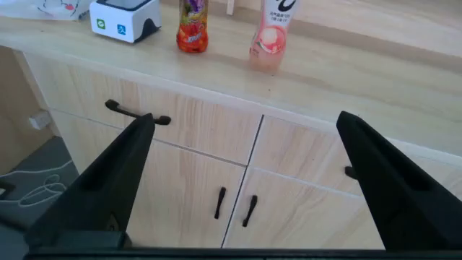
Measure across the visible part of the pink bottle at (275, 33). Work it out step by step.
True span ≈ 4.9 cm
Endpoints: (258, 28), (286, 36)
Span in the image = √((286 − 258)² + (36 − 28)²) = 29 px
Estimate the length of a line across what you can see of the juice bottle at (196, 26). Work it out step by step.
True span ≈ 5.4 cm
Endpoints: (178, 26), (207, 26)
Span in the image = 207 − 178 = 29 px
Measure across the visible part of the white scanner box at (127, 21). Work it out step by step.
True span ≈ 13.8 cm
Endpoints: (90, 21), (161, 21)
Span in the image = 161 − 90 = 71 px
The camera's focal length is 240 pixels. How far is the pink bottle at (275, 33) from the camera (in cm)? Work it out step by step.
Distance = focal length × true span / span in the image = 240 × 4.9 / 29 = 40.6 cm
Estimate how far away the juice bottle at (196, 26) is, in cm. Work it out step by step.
Distance = focal length × true span / span in the image = 240 × 5.4 / 29 = 44.7 cm
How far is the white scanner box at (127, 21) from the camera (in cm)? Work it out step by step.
Distance = focal length × true span / span in the image = 240 × 13.8 / 71 = 46.6 cm
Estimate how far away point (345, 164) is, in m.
0.412
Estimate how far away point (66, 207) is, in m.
0.068
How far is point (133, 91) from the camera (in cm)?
41.9
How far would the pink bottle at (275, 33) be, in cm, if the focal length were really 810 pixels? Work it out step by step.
Distance = focal length × true span / span in the image = 810 × 4.9 / 29 = 136.9 cm
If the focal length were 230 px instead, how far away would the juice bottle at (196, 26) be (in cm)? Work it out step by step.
Distance = focal length × true span / span in the image = 230 × 5.4 / 29 = 42.8 cm
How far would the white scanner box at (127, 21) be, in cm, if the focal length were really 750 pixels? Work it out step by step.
Distance = focal length × true span / span in the image = 750 × 13.8 / 71 = 145.8 cm
